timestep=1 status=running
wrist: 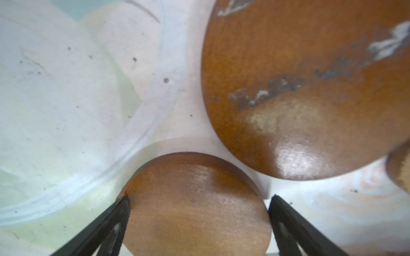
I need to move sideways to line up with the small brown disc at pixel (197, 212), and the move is 0.2 cm left.
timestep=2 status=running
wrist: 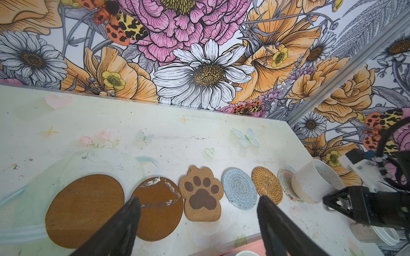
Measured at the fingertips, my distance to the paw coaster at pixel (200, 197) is 27.2 cm.
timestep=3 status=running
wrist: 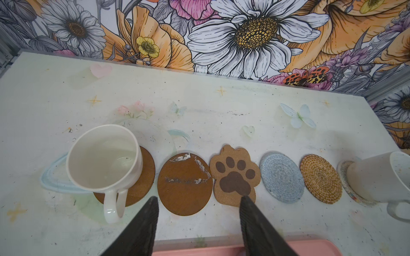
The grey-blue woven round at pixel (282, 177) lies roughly 30.6 cm from the fingertips.
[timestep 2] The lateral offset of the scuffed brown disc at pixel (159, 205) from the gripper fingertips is 8.4 cm left.
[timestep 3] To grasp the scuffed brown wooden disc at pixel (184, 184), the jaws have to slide left.
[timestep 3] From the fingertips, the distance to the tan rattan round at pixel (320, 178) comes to 39.6 cm.
